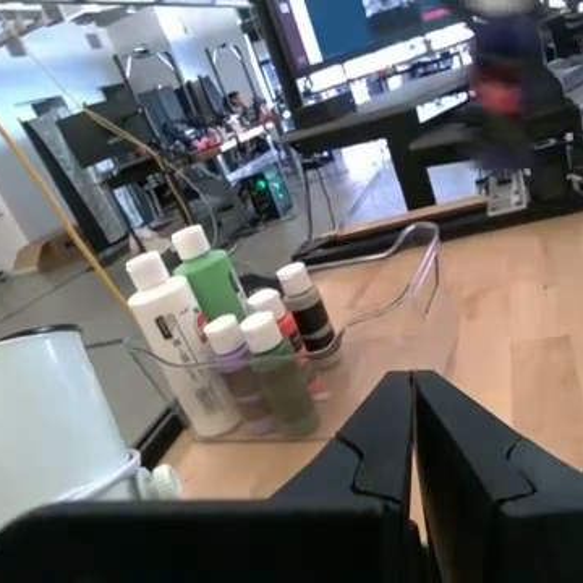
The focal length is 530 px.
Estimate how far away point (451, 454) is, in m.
0.075
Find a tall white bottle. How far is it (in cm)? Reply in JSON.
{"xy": [164, 305], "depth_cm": 41.0}
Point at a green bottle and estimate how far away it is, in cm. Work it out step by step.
Pixel: (208, 268)
Edges: (192, 287), (231, 260)
Span in pixels = √((231 - 192)² + (287 - 260)²) = 47 px
Real span ≈ 4.0 cm
Depth = focal length · real span / span in pixels = 530 · 4.0 / 47 = 45.1 cm
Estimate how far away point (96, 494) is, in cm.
20.2
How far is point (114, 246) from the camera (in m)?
4.906
